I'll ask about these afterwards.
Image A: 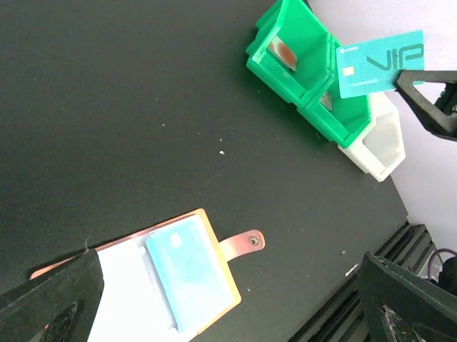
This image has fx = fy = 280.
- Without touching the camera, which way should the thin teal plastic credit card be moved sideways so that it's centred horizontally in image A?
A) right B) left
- B
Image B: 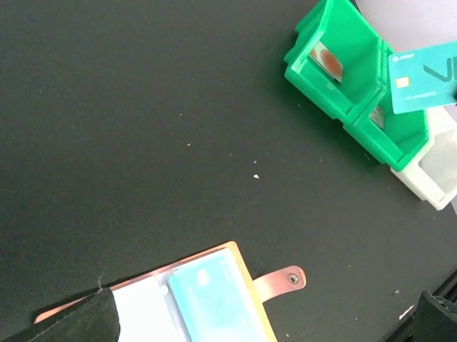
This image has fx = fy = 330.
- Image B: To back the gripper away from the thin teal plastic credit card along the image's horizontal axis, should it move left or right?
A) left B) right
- A
